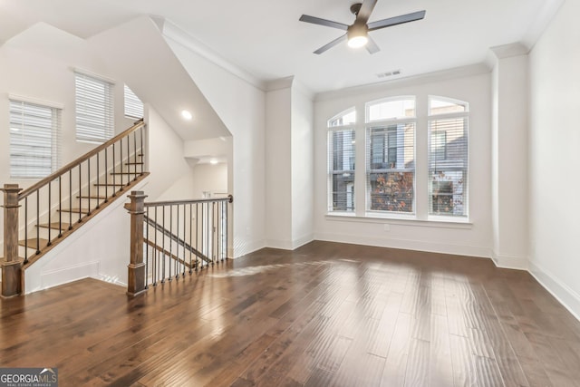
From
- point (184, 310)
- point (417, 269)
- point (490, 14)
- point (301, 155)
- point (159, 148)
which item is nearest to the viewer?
point (184, 310)

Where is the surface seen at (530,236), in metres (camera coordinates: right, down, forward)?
(3.21, 0.57, 3.71)

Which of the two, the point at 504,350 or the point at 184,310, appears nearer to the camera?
the point at 504,350

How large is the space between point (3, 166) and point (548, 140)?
6880 millimetres

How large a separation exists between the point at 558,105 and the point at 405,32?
6.03ft

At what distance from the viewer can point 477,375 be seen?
1.72 meters

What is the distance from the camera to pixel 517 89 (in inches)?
151

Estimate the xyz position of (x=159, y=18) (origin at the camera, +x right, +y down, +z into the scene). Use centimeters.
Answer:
(-151, -203, 322)

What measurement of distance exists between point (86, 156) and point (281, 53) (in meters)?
2.99

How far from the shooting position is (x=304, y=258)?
4504 millimetres

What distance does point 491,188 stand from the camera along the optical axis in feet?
14.5

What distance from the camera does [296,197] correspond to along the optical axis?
17.3ft

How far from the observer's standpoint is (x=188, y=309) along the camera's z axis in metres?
2.62

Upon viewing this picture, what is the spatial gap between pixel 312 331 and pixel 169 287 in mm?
1794

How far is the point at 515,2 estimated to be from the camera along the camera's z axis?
115 inches

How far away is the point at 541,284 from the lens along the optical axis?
3.27 metres

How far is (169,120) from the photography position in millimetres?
4680

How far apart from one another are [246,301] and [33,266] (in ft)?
7.85

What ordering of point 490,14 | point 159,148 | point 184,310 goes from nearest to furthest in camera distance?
point 184,310, point 490,14, point 159,148

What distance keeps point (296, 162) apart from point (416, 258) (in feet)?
8.63

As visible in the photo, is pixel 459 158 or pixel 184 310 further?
pixel 459 158

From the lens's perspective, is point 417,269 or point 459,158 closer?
point 417,269

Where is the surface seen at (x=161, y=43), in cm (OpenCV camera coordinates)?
(-159, -185, 345)
